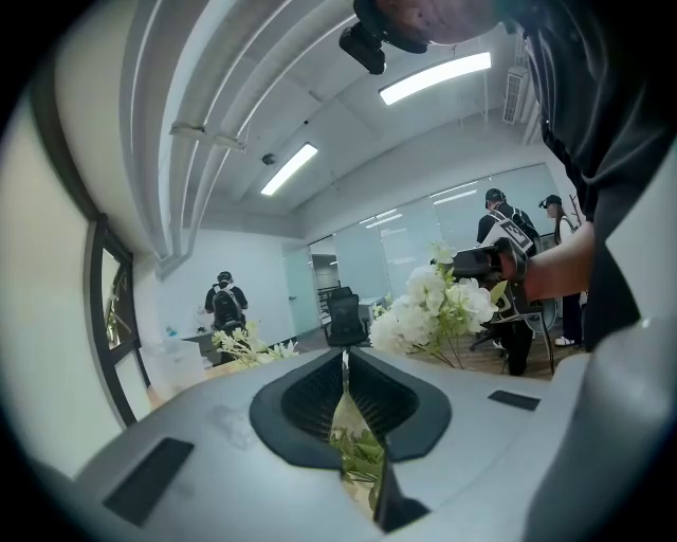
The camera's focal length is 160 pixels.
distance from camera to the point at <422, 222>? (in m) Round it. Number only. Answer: 2.5
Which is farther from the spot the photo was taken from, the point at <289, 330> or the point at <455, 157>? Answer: point at <289, 330>
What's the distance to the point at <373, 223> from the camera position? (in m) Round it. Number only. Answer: 3.1
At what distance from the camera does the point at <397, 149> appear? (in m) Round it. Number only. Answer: 2.4
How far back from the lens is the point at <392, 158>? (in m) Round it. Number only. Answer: 2.5
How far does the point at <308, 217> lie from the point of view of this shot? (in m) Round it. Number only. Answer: 3.9
